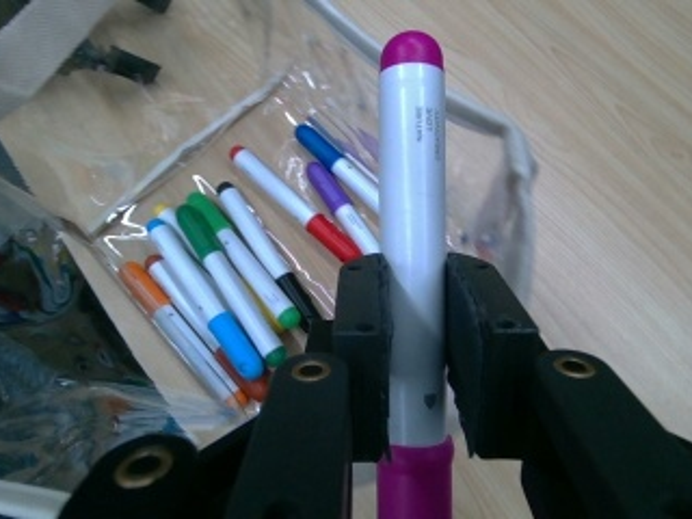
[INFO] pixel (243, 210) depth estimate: 35cm
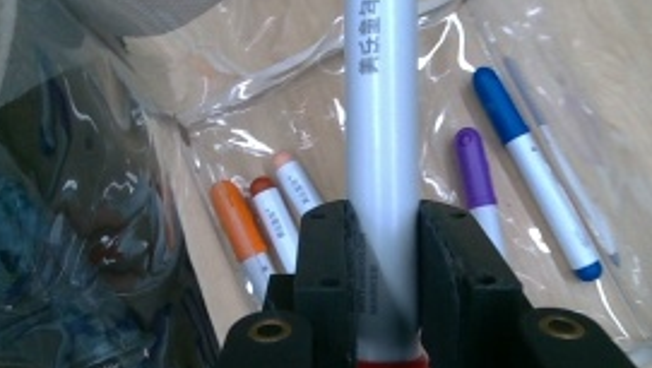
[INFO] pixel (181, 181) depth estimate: 31cm
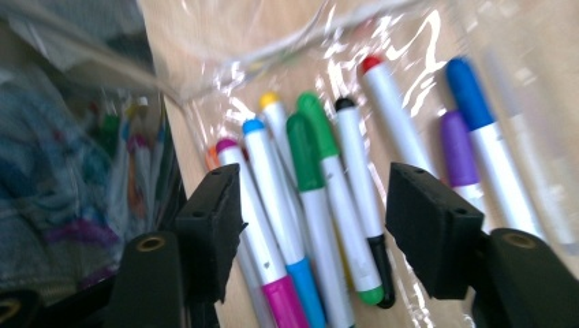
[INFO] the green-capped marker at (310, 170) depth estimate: 18cm
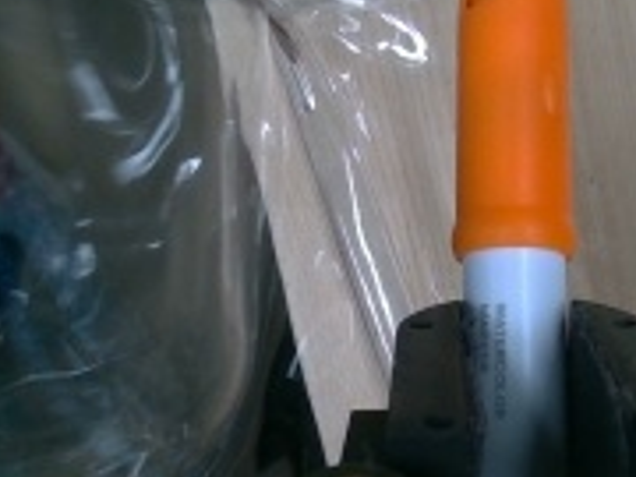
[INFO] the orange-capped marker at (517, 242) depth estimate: 11cm
